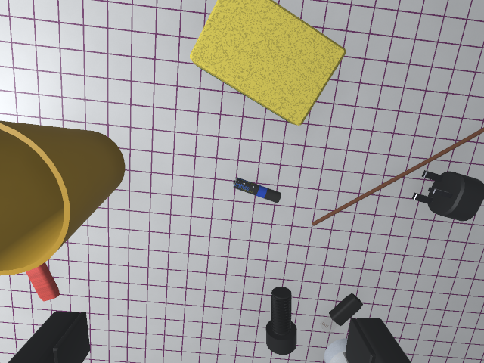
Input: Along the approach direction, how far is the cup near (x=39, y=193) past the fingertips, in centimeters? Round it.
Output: 13 centimeters.
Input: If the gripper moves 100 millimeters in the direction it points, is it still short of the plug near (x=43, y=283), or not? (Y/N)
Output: Y.
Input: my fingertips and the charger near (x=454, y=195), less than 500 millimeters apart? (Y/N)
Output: Y.
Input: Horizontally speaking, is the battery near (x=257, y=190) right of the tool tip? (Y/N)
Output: Y.
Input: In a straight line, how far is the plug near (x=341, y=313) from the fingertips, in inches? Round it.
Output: 9 inches.
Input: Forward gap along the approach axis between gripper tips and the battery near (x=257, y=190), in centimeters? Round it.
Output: 15 centimeters.
